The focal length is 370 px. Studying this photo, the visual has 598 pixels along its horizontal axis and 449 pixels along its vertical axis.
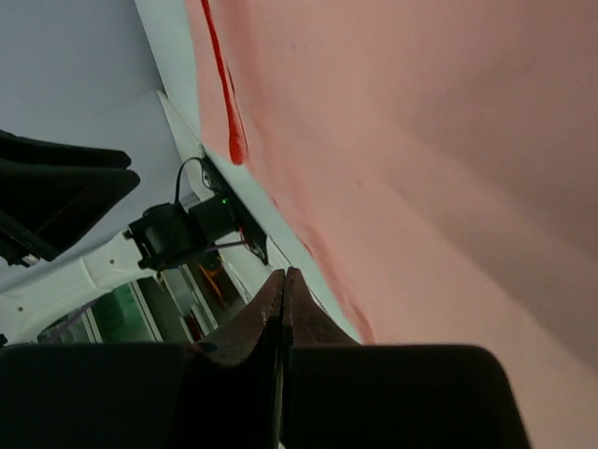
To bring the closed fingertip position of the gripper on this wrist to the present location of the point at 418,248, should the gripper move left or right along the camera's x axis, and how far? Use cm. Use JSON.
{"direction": "right", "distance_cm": 6.8}

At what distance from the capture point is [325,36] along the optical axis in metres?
0.18

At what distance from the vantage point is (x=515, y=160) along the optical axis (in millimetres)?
122

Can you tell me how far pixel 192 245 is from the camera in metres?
0.52

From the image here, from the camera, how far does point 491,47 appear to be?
11.2 cm

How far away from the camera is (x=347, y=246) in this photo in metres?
0.28

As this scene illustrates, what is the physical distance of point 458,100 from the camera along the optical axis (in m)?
0.13

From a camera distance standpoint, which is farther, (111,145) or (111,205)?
(111,145)

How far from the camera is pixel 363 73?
0.553 ft

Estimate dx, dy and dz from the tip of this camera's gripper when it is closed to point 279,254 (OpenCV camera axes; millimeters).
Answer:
(-22, 16, 326)

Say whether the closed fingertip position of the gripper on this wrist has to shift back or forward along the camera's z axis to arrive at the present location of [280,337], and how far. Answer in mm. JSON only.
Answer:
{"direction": "back", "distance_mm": 67}

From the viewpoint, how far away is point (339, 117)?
204 mm

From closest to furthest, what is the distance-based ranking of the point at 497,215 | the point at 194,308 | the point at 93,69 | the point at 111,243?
the point at 497,215, the point at 111,243, the point at 93,69, the point at 194,308

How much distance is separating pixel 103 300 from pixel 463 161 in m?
2.55

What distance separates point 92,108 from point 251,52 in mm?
507

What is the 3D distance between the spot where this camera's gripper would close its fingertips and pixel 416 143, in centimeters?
8.0

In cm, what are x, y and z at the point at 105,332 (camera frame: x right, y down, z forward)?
(-118.9, 63.9, 222.6)

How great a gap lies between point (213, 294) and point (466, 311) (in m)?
2.19

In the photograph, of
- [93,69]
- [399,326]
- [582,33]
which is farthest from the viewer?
[93,69]

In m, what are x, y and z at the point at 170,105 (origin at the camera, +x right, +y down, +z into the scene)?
(-0.227, -0.212, 0.640)

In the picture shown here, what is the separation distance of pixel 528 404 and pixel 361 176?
0.14 meters

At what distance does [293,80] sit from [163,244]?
0.34 m

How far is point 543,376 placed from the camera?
0.16 m

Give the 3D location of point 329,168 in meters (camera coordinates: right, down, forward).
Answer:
(0.019, -0.038, 0.243)

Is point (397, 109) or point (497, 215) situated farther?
point (397, 109)

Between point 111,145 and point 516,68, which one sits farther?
point 111,145

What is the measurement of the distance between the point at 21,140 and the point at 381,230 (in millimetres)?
265
